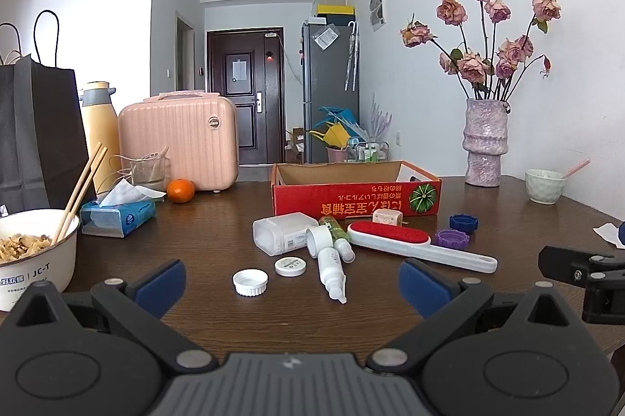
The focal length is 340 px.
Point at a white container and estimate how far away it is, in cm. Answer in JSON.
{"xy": [278, 235], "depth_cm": 47.6}
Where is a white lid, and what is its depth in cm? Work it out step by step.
Pixel: (291, 265)
Edges: (275, 266), (305, 266)
Size in pixels = 305 - 275 = 30 px
Physical size ≈ 4.0 cm
Depth = focal length × physical size / size in pixels = 340 × 4.0 / 30 = 45.3 cm
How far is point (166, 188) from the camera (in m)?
0.765
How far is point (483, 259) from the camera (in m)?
0.395
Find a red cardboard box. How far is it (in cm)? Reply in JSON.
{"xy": [340, 190], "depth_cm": 60.7}
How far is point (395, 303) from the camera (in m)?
0.350
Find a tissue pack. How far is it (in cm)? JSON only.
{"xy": [117, 221], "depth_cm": 52.9}
